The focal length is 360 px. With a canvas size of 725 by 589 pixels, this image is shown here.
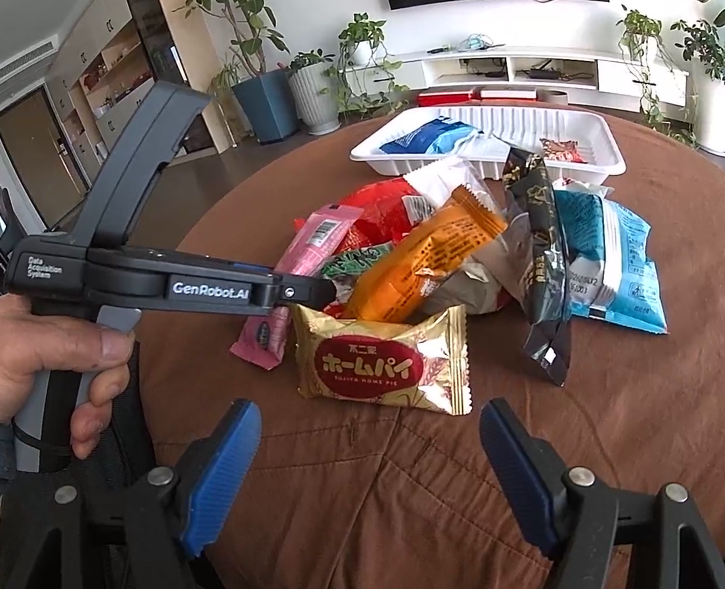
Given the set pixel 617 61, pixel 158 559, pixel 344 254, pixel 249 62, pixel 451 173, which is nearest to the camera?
pixel 158 559

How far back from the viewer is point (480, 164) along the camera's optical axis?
306 millimetres

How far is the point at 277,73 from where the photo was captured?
7.073 ft

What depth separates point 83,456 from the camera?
0.13 metres

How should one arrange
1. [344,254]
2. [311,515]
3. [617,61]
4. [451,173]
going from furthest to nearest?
[617,61]
[344,254]
[451,173]
[311,515]

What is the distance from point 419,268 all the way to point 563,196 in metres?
0.12

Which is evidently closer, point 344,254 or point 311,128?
point 344,254

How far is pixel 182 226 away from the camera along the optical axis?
1.92m

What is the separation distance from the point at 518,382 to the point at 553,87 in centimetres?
220.3

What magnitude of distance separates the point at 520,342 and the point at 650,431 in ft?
0.28

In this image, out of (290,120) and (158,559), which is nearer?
(158,559)

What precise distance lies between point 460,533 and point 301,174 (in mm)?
435

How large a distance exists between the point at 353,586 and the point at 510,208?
18.7 cm

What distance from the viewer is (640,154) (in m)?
0.31

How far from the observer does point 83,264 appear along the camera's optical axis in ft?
0.36

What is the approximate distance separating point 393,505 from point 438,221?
12.8cm

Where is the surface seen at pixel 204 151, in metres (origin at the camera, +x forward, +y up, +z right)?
(3.004, 1.363, -1.491)

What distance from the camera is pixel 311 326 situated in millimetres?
166

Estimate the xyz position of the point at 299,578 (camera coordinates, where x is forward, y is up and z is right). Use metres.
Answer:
(0.114, -0.116, -0.027)

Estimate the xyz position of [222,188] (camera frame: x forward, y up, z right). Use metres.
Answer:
(2.147, 0.685, -0.904)

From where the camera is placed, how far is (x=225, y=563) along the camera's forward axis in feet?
0.40

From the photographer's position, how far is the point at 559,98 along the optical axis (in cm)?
162.3

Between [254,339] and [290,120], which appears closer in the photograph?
[254,339]
